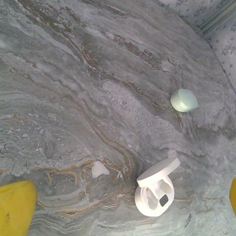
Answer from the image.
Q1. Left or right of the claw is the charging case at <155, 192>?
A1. right

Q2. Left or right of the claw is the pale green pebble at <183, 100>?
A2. right

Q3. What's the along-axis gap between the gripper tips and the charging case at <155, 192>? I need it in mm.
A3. 96 mm

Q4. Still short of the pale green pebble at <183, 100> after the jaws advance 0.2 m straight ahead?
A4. yes

